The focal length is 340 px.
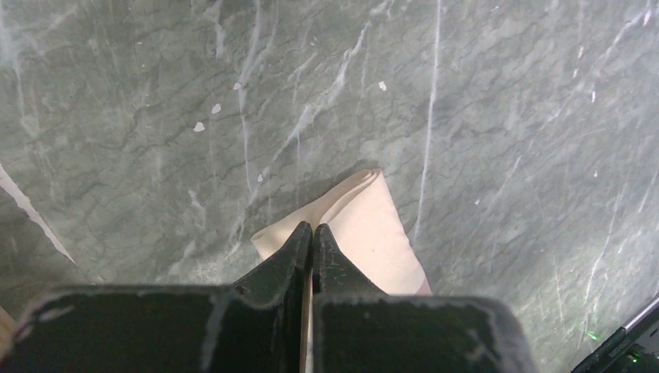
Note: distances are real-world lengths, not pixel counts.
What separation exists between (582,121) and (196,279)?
289mm

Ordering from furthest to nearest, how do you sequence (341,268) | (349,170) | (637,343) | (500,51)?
1. (637,343)
2. (500,51)
3. (349,170)
4. (341,268)

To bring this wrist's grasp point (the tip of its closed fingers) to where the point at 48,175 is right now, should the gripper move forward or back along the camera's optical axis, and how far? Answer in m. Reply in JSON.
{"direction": "back", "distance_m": 0.023}

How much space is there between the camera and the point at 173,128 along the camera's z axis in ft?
0.46

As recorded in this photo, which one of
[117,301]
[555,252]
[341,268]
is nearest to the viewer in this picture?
[117,301]

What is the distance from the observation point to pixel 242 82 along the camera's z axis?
0.481ft

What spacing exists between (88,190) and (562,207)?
1.034 ft

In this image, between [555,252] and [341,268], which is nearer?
[341,268]

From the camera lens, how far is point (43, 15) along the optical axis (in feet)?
0.38

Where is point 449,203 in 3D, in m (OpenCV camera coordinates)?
(0.078, 0.009, 0.215)

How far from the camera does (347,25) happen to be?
160mm

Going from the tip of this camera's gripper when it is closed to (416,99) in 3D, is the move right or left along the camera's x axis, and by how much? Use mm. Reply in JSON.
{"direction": "right", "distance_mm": 55}

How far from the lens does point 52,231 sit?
131 millimetres

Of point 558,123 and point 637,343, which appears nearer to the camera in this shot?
point 558,123

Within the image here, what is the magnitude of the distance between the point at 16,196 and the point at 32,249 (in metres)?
0.02

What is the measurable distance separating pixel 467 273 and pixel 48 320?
24.8 cm

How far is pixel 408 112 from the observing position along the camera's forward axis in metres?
0.19

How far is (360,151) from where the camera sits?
0.18 meters

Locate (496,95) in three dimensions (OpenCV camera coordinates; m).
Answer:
(0.106, -0.058, 0.210)

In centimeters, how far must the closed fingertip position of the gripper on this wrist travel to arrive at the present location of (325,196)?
3.0

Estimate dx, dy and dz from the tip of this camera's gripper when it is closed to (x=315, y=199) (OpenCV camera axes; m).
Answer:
(-0.001, -0.012, 0.026)

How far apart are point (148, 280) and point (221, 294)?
13.9 centimetres

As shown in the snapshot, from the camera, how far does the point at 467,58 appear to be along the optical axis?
7.63 inches

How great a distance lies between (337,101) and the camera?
167mm

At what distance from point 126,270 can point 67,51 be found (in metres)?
0.09

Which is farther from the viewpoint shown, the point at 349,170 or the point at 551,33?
the point at 551,33

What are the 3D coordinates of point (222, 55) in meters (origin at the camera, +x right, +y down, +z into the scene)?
(-0.045, -0.056, 0.141)
